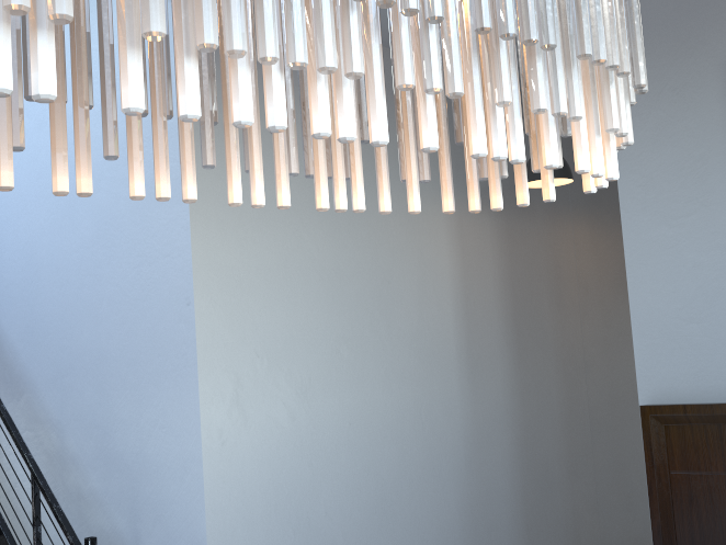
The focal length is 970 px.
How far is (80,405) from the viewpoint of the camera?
500 centimetres

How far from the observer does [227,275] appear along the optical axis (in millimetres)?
4547

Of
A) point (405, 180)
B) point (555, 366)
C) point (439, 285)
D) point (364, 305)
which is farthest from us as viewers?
point (555, 366)

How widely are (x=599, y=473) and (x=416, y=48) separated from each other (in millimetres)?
6568

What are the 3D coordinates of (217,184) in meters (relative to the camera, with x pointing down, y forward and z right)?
(-0.41, 4.56, -0.68)

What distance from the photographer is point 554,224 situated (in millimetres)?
6747

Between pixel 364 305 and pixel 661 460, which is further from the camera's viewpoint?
pixel 364 305

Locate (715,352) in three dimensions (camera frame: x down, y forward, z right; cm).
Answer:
(37, 439, 161)

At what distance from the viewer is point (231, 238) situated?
181 inches

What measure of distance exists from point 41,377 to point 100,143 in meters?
1.32

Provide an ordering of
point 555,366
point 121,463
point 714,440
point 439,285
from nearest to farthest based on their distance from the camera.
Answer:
point 714,440, point 121,463, point 439,285, point 555,366

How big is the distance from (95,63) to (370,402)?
225 centimetres

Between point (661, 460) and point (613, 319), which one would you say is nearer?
point (661, 460)

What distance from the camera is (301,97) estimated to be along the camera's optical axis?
903 mm

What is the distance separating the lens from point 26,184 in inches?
213

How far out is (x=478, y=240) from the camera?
19.9ft

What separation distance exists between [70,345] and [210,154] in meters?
4.49

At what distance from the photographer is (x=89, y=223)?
498cm

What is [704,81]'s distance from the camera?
444 centimetres

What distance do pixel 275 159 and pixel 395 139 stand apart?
187 inches

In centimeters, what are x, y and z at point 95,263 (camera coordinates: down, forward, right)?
(-4, 493, -134)

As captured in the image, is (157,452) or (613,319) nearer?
(157,452)

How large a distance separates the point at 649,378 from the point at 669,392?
0.11 metres
